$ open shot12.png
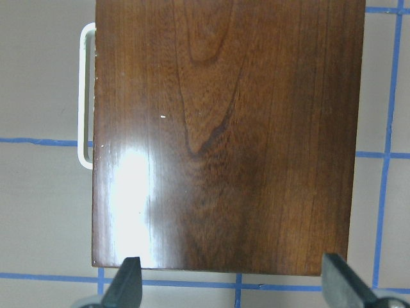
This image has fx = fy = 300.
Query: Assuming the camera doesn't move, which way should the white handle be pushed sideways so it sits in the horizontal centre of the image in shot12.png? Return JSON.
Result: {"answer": "right"}
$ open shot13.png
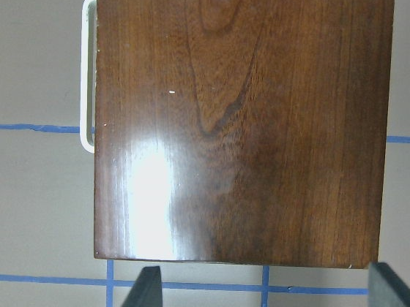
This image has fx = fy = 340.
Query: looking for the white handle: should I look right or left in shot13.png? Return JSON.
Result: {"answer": "left"}
